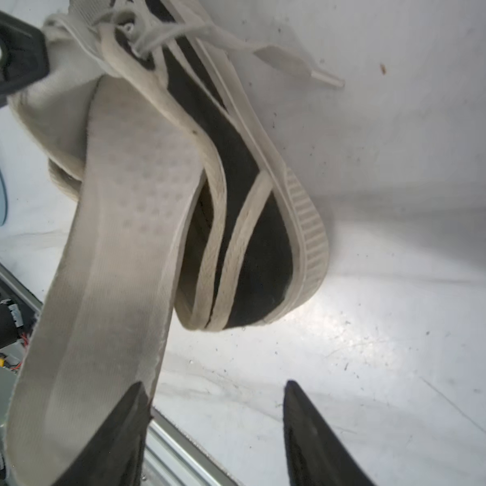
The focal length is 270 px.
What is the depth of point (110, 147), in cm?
13.4
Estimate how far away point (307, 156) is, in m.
0.16
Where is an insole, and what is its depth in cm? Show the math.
Location: (101, 329)
Opposite edges: (54, 277), (171, 309)
Span in pixels = √((171 - 54)² + (309 - 277)²) = 121 px
True span ≈ 5.4 cm
Distance = focal length · true span / span in pixels = 270 · 5.4 / 121 = 12.0 cm
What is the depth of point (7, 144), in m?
0.37
